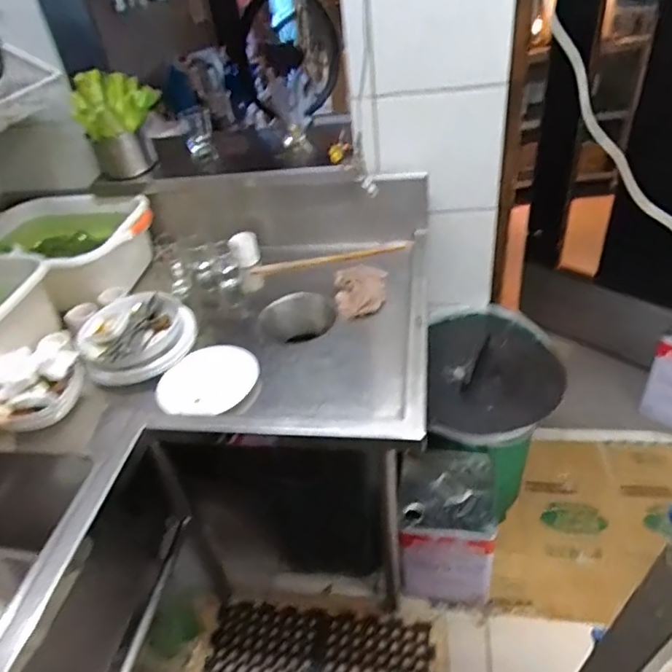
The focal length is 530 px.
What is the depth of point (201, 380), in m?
1.030
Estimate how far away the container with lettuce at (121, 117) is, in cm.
135.6
